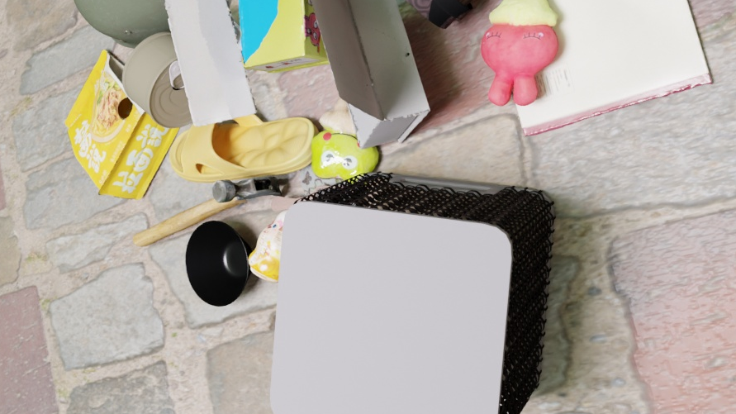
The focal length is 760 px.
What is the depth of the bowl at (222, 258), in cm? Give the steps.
Edges: (218, 220), (218, 306)
Actual size parallel to the image plane ≈ 12.6 cm
Apparent size = 306 - 220 = 86 px
Depth = focal length * actual size / apparent size = 760 * 12.6 / 86 = 111.3 cm
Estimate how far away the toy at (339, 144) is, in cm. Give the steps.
Edges: (345, 106), (345, 180)
Actual size parallel to the image plane ≈ 9.8 cm
Apparent size = 180 - 106 = 74 px
Depth = focal length * actual size / apparent size = 760 * 9.8 / 74 = 100.6 cm
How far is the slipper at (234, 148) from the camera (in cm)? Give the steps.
Edges: (169, 152), (314, 135)
Actual size parallel to the image plane ≈ 20.8 cm
Apparent size = sqrt((314 - 169)^2 + (152 - 135)^2) = 146 px
Depth = focal length * actual size / apparent size = 760 * 20.8 / 146 = 108.3 cm
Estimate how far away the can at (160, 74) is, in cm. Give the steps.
Edges: (150, 35), (178, 127)
Actual size parallel to the image plane ≈ 14.4 cm
Apparent size = sqrt((178 - 150)^2 + (127 - 35)^2) = 96 px
Depth = focal length * actual size / apparent size = 760 * 14.4 / 96 = 114.0 cm
